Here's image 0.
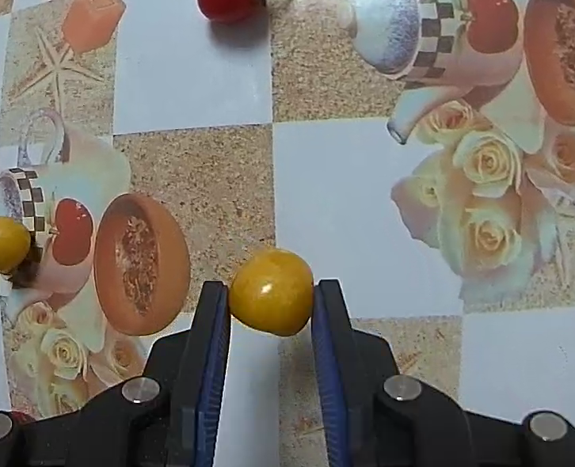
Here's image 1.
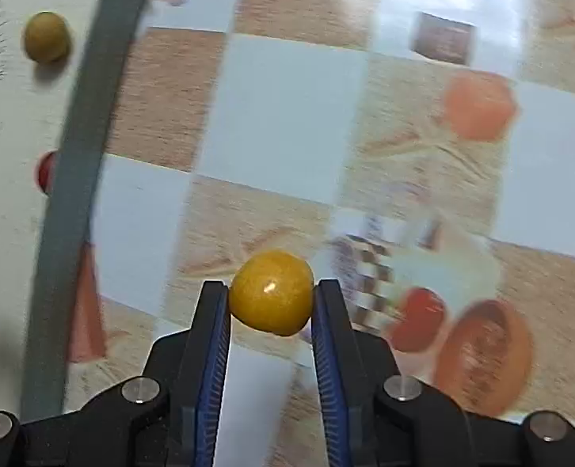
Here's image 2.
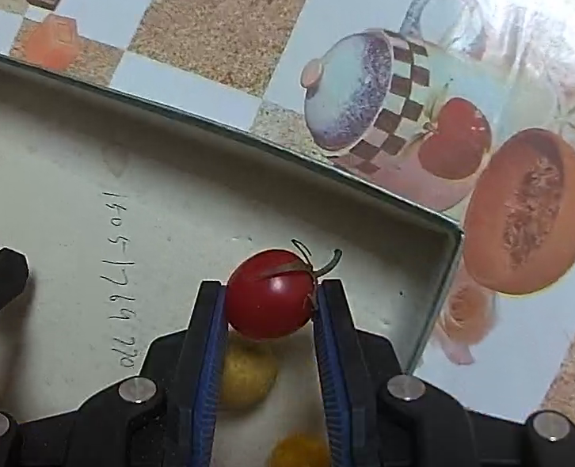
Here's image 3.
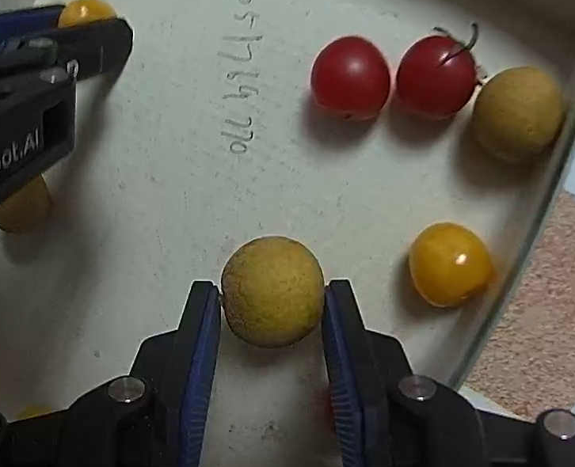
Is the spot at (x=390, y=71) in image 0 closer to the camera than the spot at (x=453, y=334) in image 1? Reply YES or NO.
YES
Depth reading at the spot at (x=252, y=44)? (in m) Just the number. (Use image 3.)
0.146
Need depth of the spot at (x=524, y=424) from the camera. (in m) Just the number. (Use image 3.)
0.074
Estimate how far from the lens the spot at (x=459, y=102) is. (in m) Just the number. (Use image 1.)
0.180
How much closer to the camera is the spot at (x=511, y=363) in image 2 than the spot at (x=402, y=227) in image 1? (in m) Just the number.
0.047
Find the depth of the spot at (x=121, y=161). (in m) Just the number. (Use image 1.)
0.215
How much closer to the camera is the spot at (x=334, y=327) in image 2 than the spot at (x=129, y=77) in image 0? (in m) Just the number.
0.071
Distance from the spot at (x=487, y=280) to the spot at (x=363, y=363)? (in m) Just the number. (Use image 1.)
0.106
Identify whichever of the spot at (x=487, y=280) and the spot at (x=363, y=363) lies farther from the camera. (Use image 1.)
spot at (x=487, y=280)
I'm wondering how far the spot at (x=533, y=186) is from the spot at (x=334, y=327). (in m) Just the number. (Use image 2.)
0.083
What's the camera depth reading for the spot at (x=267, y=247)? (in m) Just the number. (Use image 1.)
0.197
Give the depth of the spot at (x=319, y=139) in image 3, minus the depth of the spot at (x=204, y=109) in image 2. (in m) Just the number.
-0.023
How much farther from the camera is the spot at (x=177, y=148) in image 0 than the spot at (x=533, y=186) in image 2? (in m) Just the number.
0.030
